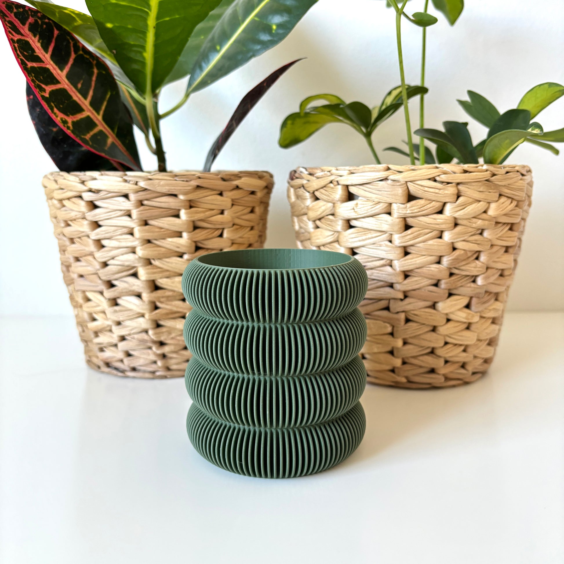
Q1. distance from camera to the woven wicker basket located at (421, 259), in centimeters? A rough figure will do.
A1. 49

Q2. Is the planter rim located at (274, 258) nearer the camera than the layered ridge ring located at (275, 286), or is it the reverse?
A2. layered ridge ring

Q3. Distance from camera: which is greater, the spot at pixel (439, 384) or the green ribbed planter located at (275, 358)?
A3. spot at pixel (439, 384)

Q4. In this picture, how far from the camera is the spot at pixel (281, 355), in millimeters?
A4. 408

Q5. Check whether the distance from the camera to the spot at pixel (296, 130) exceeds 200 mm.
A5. Yep.

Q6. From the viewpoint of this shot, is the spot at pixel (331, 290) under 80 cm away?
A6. Yep.

